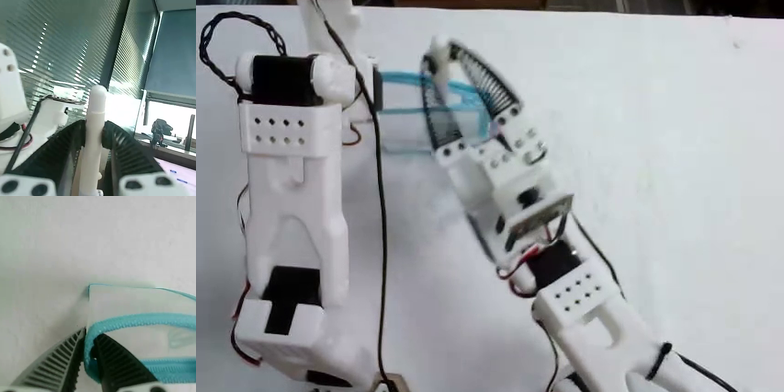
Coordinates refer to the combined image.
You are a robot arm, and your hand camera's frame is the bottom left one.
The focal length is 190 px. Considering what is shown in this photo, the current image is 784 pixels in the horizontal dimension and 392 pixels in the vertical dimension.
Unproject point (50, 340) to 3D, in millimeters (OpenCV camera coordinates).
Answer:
(-71, 69, 276)

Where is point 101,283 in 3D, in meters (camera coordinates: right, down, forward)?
(0.005, -0.015, 0.275)

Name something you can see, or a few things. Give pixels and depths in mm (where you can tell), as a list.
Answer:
- clear pouch (138, 300)
- teal zipper (149, 318)
- white tabletop (28, 257): 263 mm

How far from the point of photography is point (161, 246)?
11.11 inches

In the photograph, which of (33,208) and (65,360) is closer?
(65,360)

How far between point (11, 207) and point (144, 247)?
0.651ft

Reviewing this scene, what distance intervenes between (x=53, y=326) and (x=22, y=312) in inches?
1.94

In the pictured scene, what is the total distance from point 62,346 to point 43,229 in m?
0.20

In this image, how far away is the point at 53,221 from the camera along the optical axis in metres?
0.26

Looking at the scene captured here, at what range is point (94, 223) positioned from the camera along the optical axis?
26.9 cm

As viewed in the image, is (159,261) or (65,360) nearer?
(65,360)

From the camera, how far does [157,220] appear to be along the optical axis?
0.28 metres

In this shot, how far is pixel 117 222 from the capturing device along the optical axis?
27.3cm

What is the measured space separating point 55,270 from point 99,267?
6.5cm

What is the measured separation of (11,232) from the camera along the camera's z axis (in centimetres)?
25.8

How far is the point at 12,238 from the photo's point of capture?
0.849 feet

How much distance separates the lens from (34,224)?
261 mm
